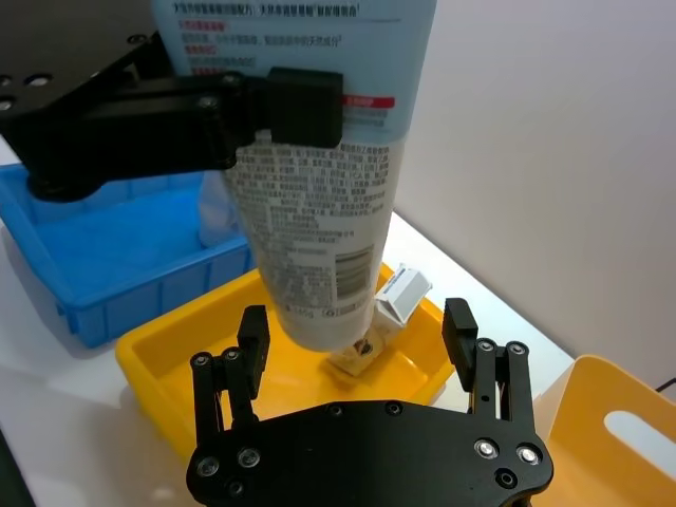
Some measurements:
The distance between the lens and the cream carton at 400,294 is 0.336 meters.
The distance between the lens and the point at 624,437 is 0.429 meters.
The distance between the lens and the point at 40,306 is 0.354 meters.
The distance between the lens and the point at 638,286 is 0.443 meters.
